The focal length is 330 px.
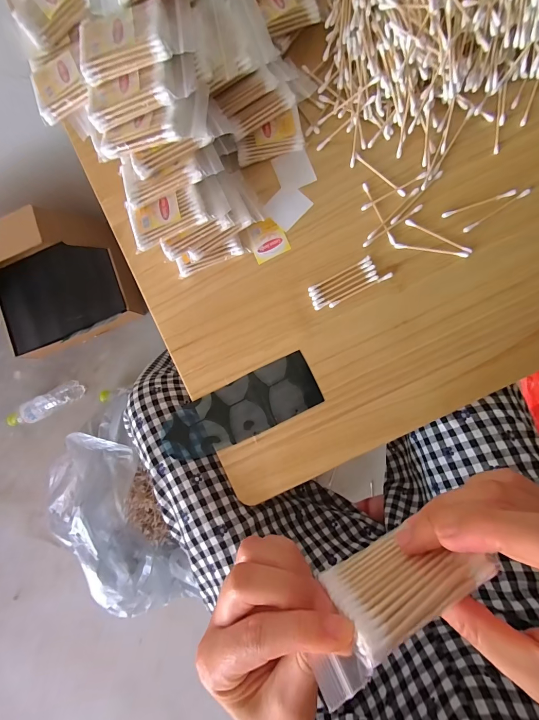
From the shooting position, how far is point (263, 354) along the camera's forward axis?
0.35m

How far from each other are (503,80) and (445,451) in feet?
1.23

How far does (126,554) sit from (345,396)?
27.42 inches

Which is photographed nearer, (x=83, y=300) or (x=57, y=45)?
(x=57, y=45)

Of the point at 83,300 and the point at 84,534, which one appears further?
the point at 83,300

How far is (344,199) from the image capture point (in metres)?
0.35

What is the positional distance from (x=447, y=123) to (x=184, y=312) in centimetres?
33.2

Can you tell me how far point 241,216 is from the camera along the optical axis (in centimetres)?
32.1

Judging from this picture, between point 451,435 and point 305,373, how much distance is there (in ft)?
0.53

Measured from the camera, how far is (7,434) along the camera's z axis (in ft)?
3.20

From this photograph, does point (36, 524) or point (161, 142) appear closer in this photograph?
point (161, 142)

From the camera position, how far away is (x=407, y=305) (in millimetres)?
333

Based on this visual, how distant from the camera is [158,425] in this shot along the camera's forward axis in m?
0.36

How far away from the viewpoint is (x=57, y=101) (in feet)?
0.95

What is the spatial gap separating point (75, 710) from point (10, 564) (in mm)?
444

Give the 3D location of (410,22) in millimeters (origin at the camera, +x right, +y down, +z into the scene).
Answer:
(130, -309, 298)

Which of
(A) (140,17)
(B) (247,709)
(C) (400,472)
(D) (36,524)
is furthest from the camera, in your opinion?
(D) (36,524)

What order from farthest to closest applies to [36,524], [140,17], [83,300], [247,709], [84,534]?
[36,524]
[83,300]
[84,534]
[140,17]
[247,709]

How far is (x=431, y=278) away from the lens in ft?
1.08

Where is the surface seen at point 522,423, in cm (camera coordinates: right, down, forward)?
(24.9, 6.2, 32.1)

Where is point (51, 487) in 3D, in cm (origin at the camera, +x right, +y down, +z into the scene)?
(-56.9, 33.2, 84.9)

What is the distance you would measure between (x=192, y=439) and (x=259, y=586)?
208 mm

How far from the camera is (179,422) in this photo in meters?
0.35
